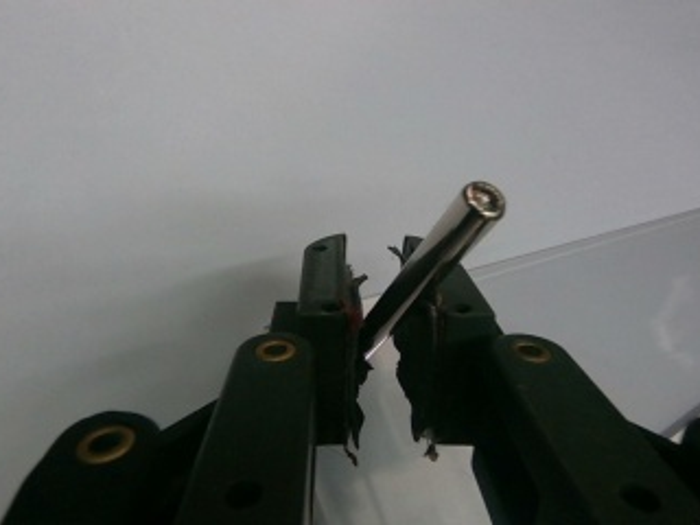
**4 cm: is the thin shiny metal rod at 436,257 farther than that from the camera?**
yes

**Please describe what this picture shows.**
A dark two-fingered gripper with torn padding has a shiny metal rod between its jaws, above a pale surface with a transparent sheet to the right.

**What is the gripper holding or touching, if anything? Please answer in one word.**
Rod

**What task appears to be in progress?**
The gripper appears to be picking up or placing a slender object.

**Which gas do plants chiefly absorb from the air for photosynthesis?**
Carbon dioxide

